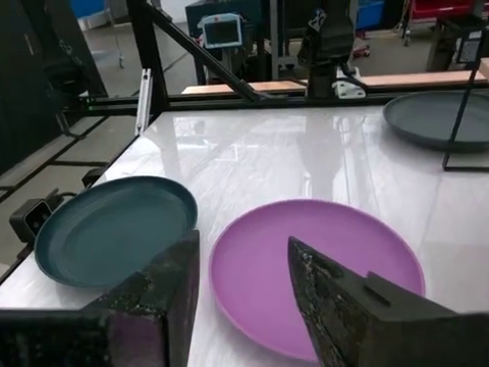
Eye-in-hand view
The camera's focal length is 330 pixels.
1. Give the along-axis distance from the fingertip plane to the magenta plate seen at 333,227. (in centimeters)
22.7 cm
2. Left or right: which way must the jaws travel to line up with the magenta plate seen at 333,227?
Right
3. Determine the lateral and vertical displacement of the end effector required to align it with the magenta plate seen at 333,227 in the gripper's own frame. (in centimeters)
12.9 cm to the right, 11.6 cm down
